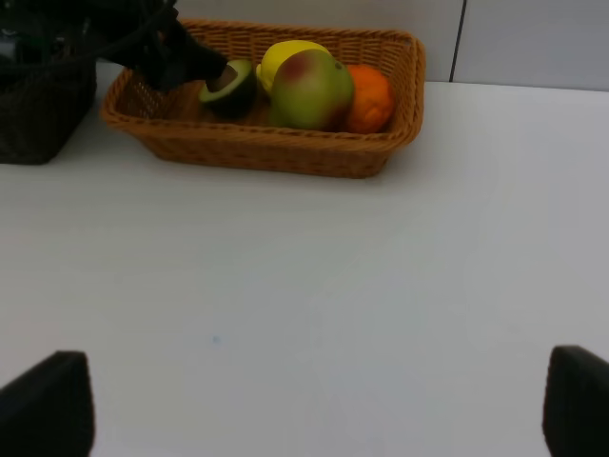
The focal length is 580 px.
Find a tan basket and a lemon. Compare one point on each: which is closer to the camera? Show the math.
Tan basket: pixel (169, 123), depth ~ 53.8 cm
Lemon: pixel (284, 49), depth ~ 60.4 cm
Comparison: 53.8 < 60.4
Answer: tan basket
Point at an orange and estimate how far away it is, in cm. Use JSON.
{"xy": [373, 105], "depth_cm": 56.3}
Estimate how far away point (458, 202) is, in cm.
55.0
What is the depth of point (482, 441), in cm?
39.3
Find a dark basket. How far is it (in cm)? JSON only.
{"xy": [43, 107], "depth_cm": 55.9}
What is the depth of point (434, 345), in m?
0.444
